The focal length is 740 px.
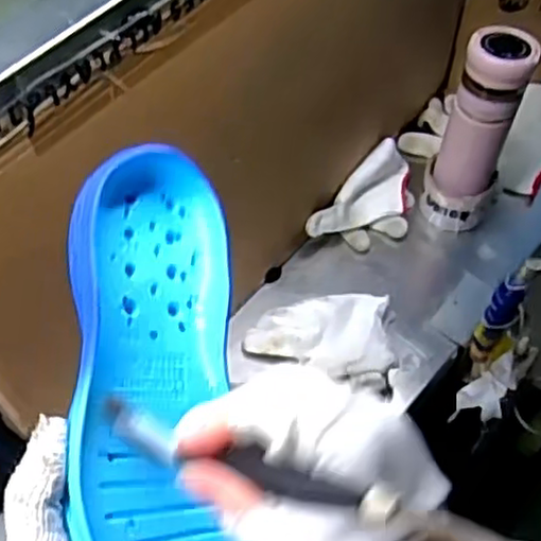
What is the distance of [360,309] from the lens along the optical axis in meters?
0.81

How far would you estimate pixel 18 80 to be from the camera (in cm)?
43.2

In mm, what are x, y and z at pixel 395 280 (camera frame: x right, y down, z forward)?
(147, 13, 872)

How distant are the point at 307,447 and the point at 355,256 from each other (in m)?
0.63

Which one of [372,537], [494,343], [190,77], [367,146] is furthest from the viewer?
[367,146]

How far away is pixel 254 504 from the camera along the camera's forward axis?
289mm

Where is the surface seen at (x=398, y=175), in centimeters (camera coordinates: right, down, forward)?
(15.9, -11.7, 92.6)

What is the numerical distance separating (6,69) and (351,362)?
46.9cm

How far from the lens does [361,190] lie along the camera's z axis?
899 mm

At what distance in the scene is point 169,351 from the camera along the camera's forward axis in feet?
1.27

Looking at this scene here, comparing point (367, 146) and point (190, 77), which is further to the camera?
point (367, 146)

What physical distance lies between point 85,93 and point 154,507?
0.26 m

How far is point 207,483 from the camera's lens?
11.72 inches

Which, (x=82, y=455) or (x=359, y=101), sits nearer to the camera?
(x=82, y=455)

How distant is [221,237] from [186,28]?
0.18 m

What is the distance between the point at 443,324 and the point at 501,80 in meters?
0.27

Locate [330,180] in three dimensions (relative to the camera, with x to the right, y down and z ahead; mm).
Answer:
(70, -104, 873)

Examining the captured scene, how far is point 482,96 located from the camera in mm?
778

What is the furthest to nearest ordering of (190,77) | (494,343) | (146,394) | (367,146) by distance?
(367,146), (494,343), (190,77), (146,394)

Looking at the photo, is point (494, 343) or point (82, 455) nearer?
point (82, 455)

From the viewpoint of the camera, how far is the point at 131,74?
0.49 m

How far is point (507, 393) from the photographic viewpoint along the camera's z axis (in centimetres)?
84.0

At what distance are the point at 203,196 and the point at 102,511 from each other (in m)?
0.17
